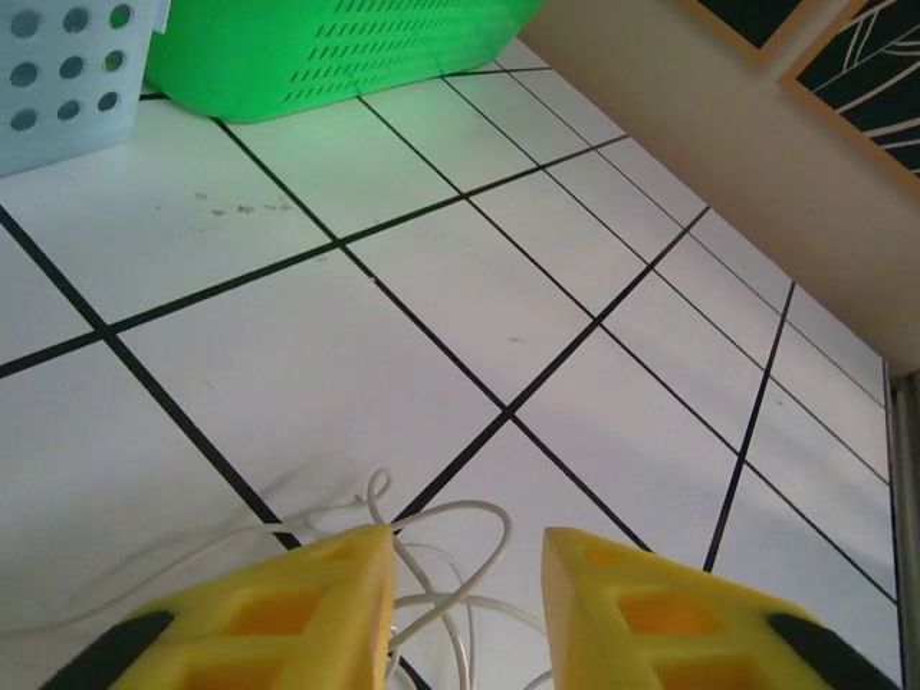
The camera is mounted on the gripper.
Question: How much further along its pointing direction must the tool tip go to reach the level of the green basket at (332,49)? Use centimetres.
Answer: 21.0 centimetres.

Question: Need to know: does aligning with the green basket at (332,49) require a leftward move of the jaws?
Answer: Yes.

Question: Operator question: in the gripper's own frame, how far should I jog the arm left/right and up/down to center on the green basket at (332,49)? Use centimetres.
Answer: 5.7 centimetres to the left, then 8.0 centimetres up.

